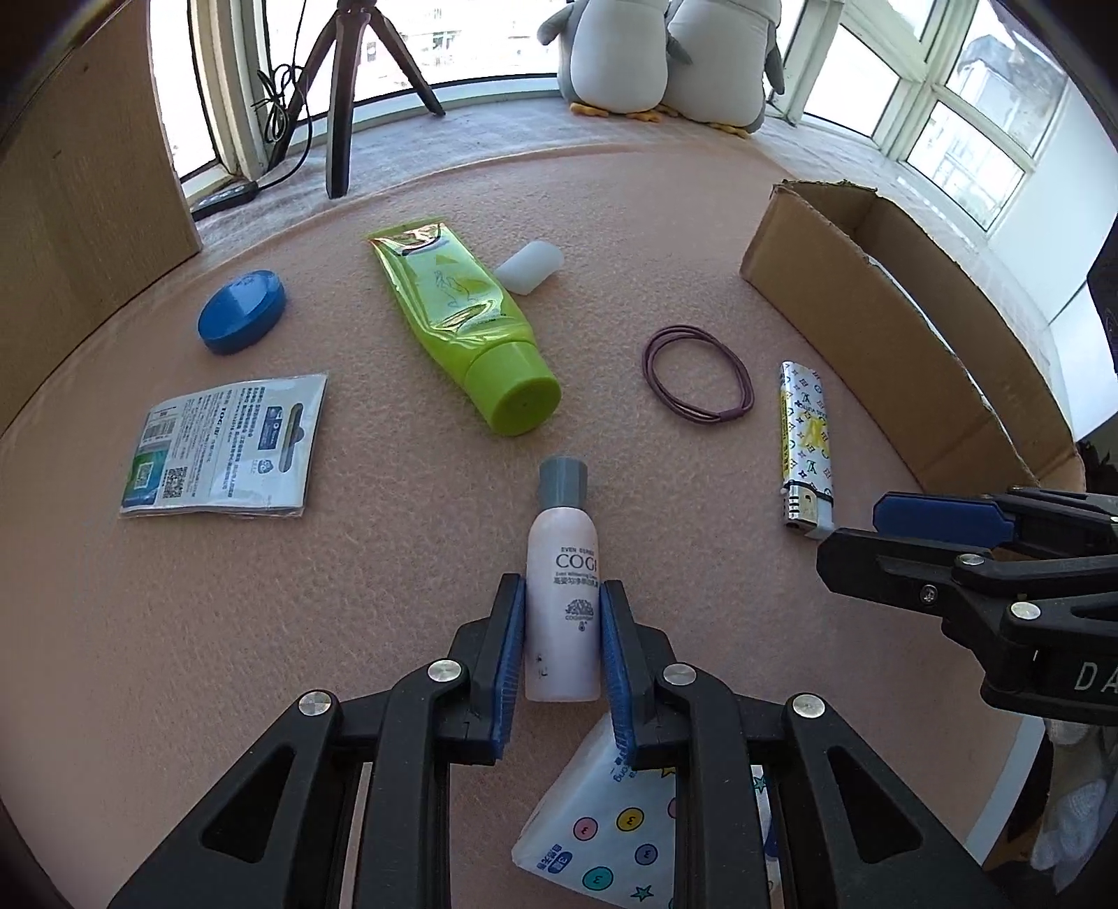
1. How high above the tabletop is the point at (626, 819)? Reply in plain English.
Its height is 23 millimeters.
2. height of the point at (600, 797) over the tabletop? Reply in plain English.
It's 23 millimeters up.
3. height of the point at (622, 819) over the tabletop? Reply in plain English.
It's 23 millimeters up.
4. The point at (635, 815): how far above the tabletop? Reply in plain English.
Its height is 23 millimeters.
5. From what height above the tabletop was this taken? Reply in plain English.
It's 130 millimeters up.
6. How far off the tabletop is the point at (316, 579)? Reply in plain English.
Its height is 0 millimeters.
